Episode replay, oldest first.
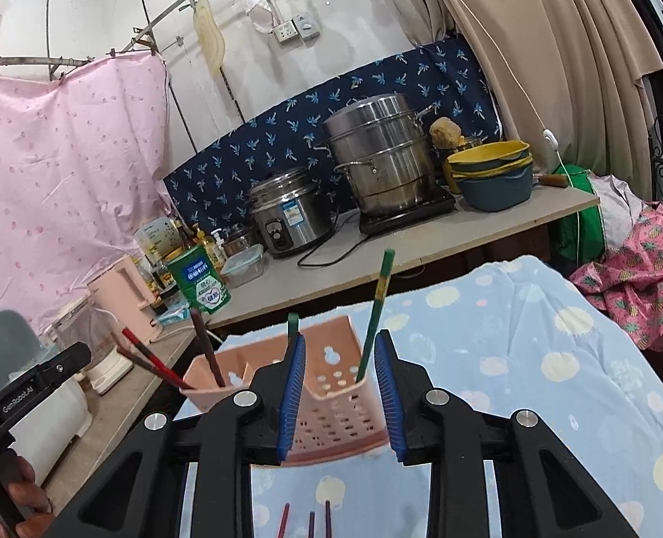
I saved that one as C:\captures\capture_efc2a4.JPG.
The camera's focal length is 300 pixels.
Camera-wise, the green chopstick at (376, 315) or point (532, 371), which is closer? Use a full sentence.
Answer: Between the green chopstick at (376, 315) and point (532, 371), the one more in the foreground is the green chopstick at (376, 315).
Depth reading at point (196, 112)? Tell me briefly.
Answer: The camera depth at point (196, 112) is 1169 mm.
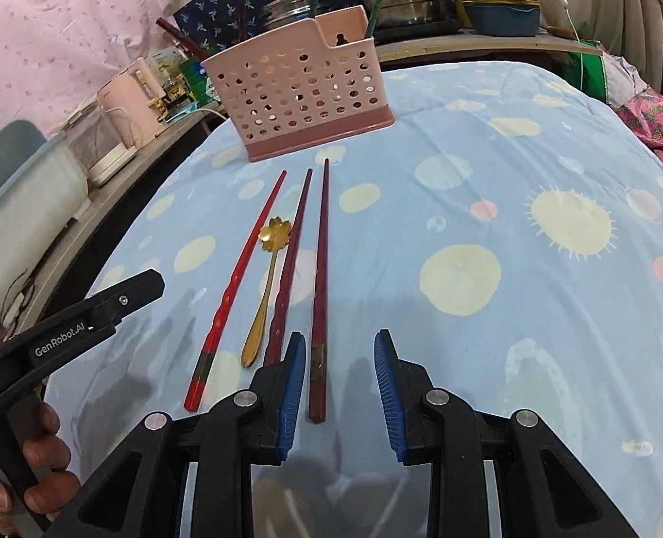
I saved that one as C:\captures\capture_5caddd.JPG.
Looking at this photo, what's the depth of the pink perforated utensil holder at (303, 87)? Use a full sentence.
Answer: The pink perforated utensil holder at (303, 87) is at a depth of 275 mm.
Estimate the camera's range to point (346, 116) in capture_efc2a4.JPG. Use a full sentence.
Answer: Seen from the camera, point (346, 116) in capture_efc2a4.JPG lies at a depth of 718 mm.
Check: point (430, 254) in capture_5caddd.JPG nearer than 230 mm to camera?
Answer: yes
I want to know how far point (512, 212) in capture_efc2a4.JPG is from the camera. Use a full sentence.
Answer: The range from the camera to point (512, 212) in capture_efc2a4.JPG is 621 mm.
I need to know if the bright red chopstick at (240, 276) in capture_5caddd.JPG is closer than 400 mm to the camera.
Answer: yes
